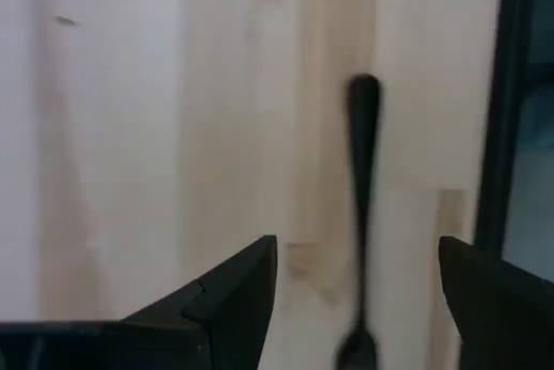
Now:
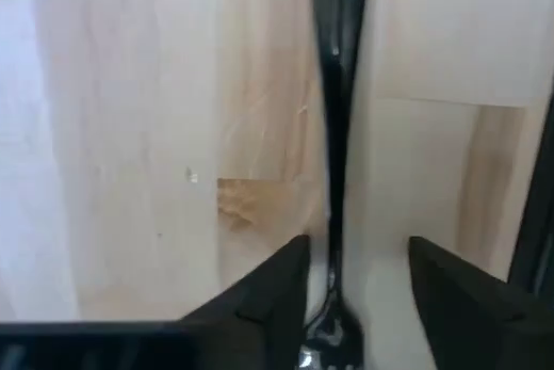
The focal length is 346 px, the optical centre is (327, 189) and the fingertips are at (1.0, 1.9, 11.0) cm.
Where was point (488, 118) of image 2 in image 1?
[447, 200]
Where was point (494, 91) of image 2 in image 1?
[449, 177]
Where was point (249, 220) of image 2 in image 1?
[305, 270]
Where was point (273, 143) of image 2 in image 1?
[323, 218]
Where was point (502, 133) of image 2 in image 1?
[454, 208]
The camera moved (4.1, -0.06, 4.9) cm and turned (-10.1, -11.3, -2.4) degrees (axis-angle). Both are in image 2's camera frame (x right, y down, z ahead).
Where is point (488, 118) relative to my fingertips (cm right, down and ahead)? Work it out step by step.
Match in image 1: (447, 200)
Lens distortion: small
Corrected for the turn = (447, 200) rotated by (10.1, 11.3, 2.4) degrees = (533, 144)
Shift in x = 533 − 488 = 45 px
Pixels from centre = 533 − 327 = 206 px
Depth = (focal length × move right − pixels from centre × move ahead) / shift = (346 × 4.1 − 206 × 4.9) / 45 = (1418.6 − 1009.4) / 45 = 409.2 / 45 = 9.1 cm
Right of the camera = (x − centre x) × depth / focal length = (488 − 327) × 9.1 / 346 = 4.2 cm
Down from the camera = (y − centre y) × depth / focal length = (118 − 189) × 9.1 / 346 = -1.9 cm
Offset = (right, down, depth) − fingertips = (4.2, -1.9, 9.1) − (1.0, 1.9, 11.0) = (3.2, -3.8, -1.9) cm
Between the fingers? no
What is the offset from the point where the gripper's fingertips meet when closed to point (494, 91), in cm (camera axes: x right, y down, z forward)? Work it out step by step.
Match in image 1: (449, 177)
Lens distortion: small
Corrected for the turn = (449, 177) rotated by (10.1, 11.3, 2.4) degrees = (538, 118)
Shift in x = 538 − 494 = 44 px
Pixels from centre = 538 − 327 = 211 px
Depth = (focal length × move right − pixels from centre × move ahead) / shift = (346 × 4.1 − 211 × 4.9) / 44 = (1418.6 − 1033.9) / 44 = 384.7 / 44 = 8.7 cm
Right of the camera = (x − centre x) × depth / focal length = (494 − 327) × 8.7 / 346 = 4.2 cm
Down from the camera = (y − centre y) × depth / focal length = (91 − 189) × 8.7 / 346 = -2.5 cm
Offset = (right, down, depth) − fingertips = (4.2, -2.5, 8.7) − (1.0, 1.9, 11.0) = (3.2, -4.4, -2.3) cm
Between the fingers? no
